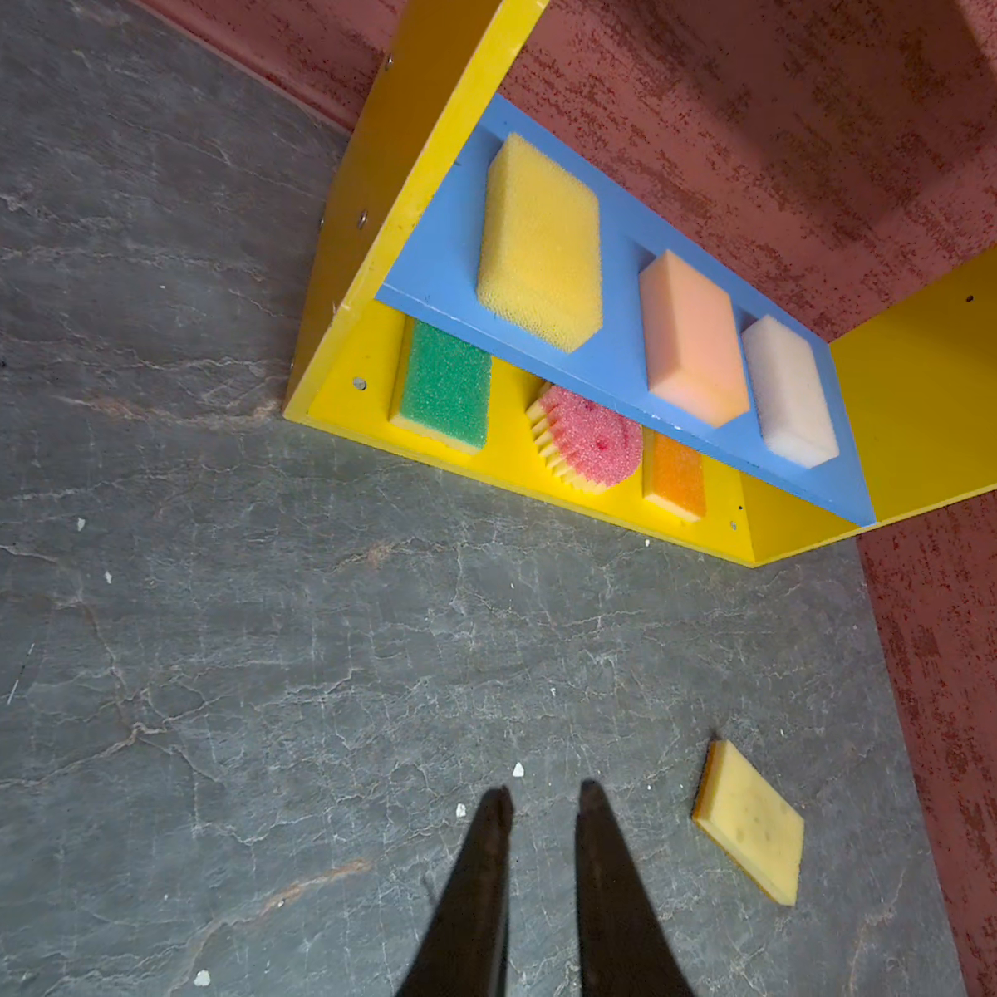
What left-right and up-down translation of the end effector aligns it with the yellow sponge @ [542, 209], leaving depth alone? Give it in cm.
right 0.4 cm, up 8.0 cm
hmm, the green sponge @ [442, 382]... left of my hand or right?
left
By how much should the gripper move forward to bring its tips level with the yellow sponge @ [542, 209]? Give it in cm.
roughly 29.9 cm
